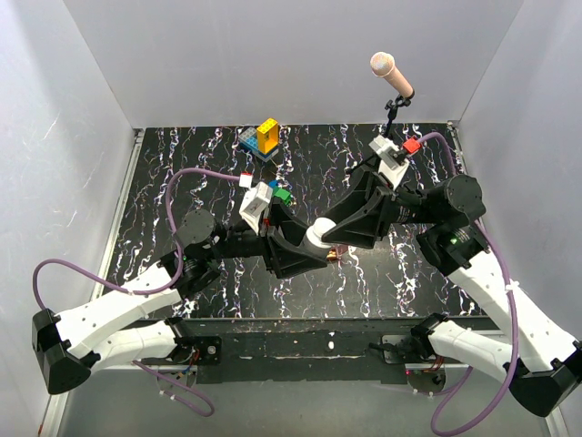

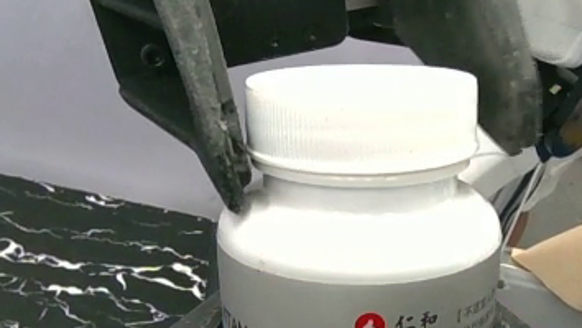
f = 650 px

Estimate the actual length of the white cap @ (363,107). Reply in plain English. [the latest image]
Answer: Measured along its longest side, the white cap @ (363,107) is about 0.036 metres.
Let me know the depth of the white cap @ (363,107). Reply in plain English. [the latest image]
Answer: The distance from the camera to the white cap @ (363,107) is 0.092 metres.
